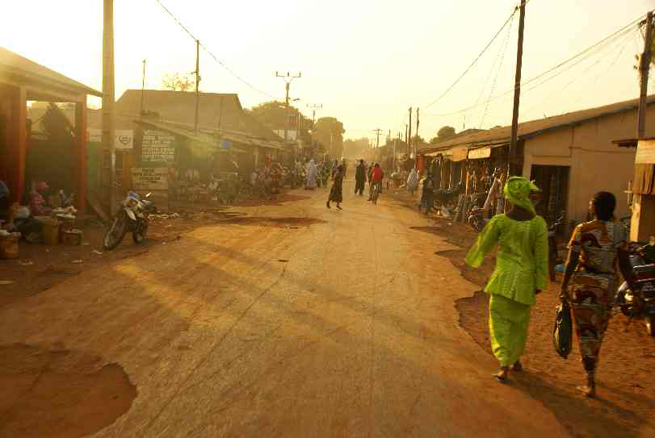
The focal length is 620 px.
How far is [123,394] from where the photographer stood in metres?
4.40

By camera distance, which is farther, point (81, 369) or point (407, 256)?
point (407, 256)

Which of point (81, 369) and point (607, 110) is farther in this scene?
point (607, 110)

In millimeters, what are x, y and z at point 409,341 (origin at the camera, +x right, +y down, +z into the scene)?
(803, 1208, 6117)

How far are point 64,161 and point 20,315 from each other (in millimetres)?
9443

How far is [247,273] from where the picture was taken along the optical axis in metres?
9.16

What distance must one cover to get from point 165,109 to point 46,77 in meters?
42.2

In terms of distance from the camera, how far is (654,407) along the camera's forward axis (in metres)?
4.82

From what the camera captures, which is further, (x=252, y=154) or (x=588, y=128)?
(x=252, y=154)

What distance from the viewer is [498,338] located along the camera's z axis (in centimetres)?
530

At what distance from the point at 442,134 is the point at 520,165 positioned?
5721cm

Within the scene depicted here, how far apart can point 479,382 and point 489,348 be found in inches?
45.8

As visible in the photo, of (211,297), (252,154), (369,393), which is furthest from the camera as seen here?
(252,154)

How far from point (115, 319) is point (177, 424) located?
2.77 metres

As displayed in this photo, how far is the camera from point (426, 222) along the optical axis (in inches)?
795

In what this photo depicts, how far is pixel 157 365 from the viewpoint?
5.00 metres

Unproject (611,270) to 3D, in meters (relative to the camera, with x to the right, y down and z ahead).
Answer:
(2.35, 0.43, 5.15)

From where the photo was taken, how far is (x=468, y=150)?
22297 mm

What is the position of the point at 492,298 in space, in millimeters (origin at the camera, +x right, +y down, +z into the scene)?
(1437, 690, 5422)

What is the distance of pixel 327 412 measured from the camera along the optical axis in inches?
165

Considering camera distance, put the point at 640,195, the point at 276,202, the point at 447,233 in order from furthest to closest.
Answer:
the point at 276,202, the point at 447,233, the point at 640,195

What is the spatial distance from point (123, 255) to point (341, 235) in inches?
211

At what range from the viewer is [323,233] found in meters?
14.8
